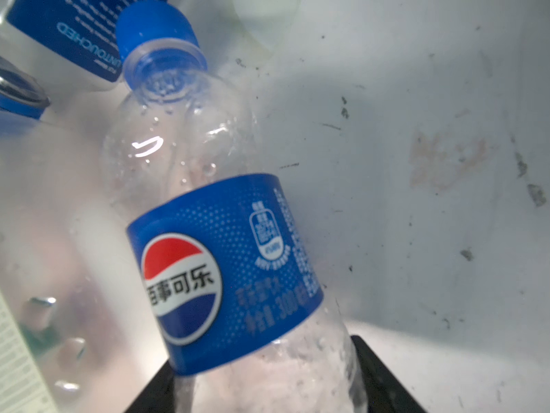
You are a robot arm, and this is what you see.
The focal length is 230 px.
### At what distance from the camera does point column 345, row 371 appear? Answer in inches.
2.7 inches.

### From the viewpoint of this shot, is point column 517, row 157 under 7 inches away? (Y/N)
Y.

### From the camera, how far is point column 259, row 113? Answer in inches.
4.5 inches.

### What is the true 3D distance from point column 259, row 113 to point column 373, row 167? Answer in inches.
2.3 inches.

